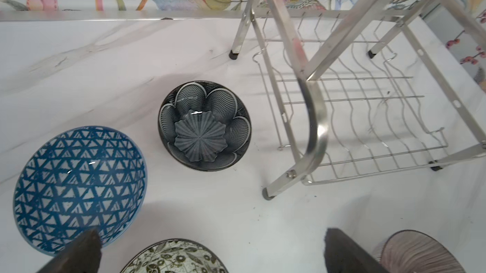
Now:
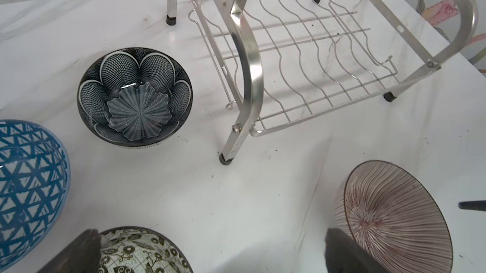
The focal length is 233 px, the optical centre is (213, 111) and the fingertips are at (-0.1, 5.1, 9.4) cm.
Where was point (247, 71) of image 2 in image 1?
[314, 129]
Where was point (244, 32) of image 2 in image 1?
[316, 94]
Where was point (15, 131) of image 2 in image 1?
[107, 136]
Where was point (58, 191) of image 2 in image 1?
[129, 192]
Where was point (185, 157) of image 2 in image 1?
[232, 185]
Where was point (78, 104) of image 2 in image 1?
[158, 124]
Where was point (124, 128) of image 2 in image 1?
[186, 148]
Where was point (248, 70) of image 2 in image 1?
[315, 129]
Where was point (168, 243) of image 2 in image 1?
[219, 263]
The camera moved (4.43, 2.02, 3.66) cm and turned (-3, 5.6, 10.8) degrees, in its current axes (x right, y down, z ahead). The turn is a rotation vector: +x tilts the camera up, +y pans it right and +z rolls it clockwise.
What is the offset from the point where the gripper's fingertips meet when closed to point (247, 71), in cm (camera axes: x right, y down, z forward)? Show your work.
In image 1: (314, 129)
Lens distortion: small
Corrected for the turn = (314, 129) rotated by (3, -5.6, -10.8) degrees = (288, 100)
Disparity in x = 288 - 247 = 41 px
Pixels from centre = 288 - 213 = 75 px
Depth = (focal length * move right - pixels from centre * move ahead) / disparity = (233 * 4.43 - 75 * 3.66) / 41 = (1032.19 - 274.5) / 41 = 757.69 / 41 = 18.5 cm
Right of the camera ~ 2.7 cm
Down from the camera ~ -2.9 cm
From the fingertips = (right, down, depth) - fingertips = (2.7, -2.9, 18.5) - (-0.1, 5.1, 9.4) = (2.8, -8.0, 9.1) cm
Between the fingers? no
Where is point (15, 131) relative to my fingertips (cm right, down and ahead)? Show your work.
In image 1: (107, 136)
Lens distortion: small
Corrected for the turn = (107, 136) rotated by (3, -5.6, -10.8) degrees = (85, 147)
Disparity in x = 85 - 15 = 70 px
Pixels from centre = 85 - 213 = -128 px
Depth = (focal length * move right - pixels from centre * move ahead) / disparity = (233 * 4.43 - (-128) * 3.66) / 70 = (1032.19 - (-468.48)) / 70 = 1500.67 / 70 = 21.4 cm
Right of the camera = (x - centre x) * depth / focal length = (15 - 213) * 21.4 / 233 = -18.2 cm
Down from the camera = (y - centre y) * depth / focal length = (131 - 111) * 21.4 / 233 = 1.8 cm
From the fingertips = (right, down, depth) - fingertips = (-18.2, 1.8, 21.4) - (-0.1, 5.1, 9.4) = (-18.1, -3.3, 12.0) cm
Between the fingers? no
